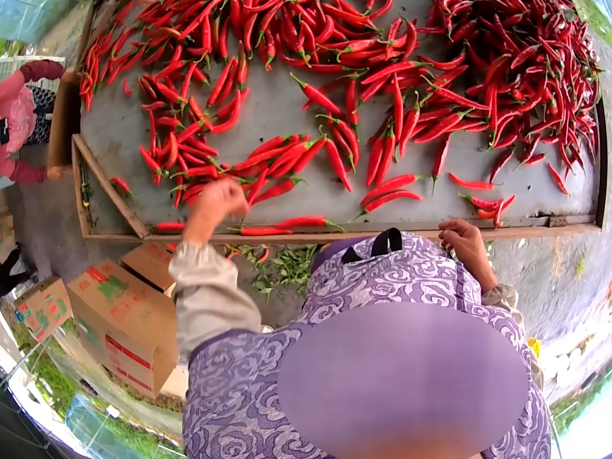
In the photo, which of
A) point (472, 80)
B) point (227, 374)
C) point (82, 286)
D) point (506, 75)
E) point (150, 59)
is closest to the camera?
point (227, 374)

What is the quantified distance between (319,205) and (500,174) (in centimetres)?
45.9

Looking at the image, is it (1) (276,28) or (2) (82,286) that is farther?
(2) (82,286)

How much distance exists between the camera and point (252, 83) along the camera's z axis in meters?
0.530

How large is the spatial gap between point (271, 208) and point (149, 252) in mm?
996

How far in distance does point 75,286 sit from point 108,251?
1.051m

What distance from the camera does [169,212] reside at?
666 millimetres

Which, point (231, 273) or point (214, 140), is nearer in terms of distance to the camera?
point (231, 273)

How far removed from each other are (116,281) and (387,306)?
1173 mm

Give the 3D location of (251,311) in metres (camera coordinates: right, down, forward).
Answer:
(-0.097, 0.147, 0.432)

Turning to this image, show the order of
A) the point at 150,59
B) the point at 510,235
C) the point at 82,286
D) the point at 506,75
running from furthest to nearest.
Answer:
the point at 82,286, the point at 150,59, the point at 510,235, the point at 506,75

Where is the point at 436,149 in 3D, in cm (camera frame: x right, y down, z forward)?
(29.3, -17.6, 49.6)

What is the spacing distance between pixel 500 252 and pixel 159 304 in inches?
76.45

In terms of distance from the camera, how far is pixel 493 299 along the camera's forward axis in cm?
32.7

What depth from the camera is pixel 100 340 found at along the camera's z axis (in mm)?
797

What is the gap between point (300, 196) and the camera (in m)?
0.573

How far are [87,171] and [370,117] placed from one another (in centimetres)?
102.8

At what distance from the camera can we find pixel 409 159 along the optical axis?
20.19 inches

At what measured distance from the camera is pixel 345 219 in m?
0.576

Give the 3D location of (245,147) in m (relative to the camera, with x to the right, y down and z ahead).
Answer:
(-0.145, -0.196, 0.578)

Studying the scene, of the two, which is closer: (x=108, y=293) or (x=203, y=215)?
(x=203, y=215)

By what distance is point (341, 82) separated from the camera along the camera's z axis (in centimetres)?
48.9

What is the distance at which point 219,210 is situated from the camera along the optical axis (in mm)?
448
